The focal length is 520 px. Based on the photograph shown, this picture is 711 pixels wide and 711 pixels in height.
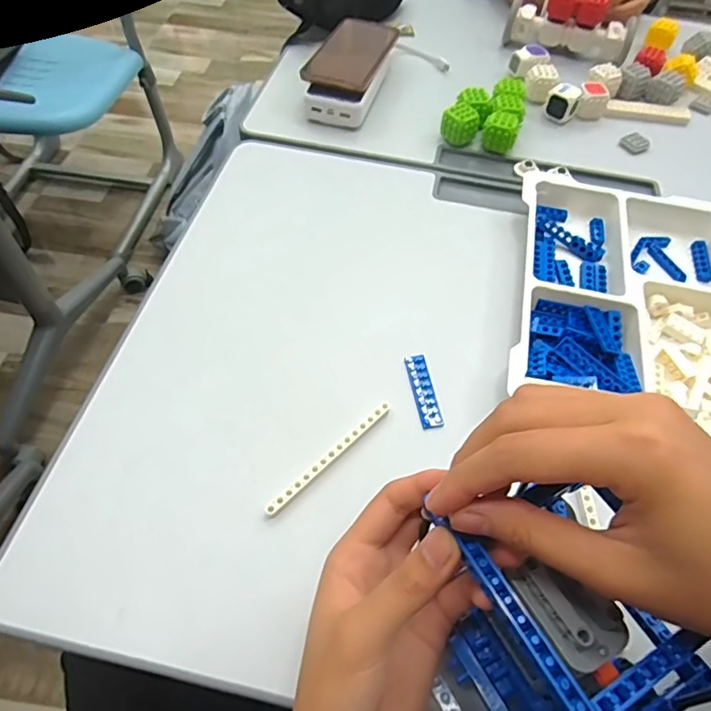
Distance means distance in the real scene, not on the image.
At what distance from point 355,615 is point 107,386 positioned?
0.910 ft

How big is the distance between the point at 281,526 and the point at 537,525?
0.720ft

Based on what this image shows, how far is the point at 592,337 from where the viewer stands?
41.9 centimetres

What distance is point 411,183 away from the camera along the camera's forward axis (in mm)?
552

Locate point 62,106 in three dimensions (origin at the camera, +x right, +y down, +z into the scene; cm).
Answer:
(-64.5, -54.8, 115.6)

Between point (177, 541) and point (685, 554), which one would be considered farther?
point (177, 541)

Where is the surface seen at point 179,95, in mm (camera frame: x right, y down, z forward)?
(-584, -862, 1738)

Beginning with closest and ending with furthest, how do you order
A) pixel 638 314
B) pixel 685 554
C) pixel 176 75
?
pixel 685 554 → pixel 638 314 → pixel 176 75

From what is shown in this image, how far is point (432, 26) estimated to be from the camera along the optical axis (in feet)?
2.446

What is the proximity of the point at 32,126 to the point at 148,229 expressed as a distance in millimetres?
310

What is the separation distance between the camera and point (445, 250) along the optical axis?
515 millimetres

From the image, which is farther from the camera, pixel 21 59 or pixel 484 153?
pixel 21 59

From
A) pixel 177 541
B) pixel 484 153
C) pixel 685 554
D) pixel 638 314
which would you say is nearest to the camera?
pixel 685 554

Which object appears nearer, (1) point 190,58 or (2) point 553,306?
(2) point 553,306

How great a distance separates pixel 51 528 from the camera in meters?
0.340

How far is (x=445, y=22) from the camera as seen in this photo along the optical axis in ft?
2.463

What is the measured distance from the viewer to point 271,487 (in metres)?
0.388

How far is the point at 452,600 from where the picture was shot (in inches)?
10.26

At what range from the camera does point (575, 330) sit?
426 mm

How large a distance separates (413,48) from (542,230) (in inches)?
14.47

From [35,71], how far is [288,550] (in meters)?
1.257

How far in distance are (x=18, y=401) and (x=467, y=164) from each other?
86.8cm

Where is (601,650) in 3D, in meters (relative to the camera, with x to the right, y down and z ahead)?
(0.103, 0.123, 0.218)
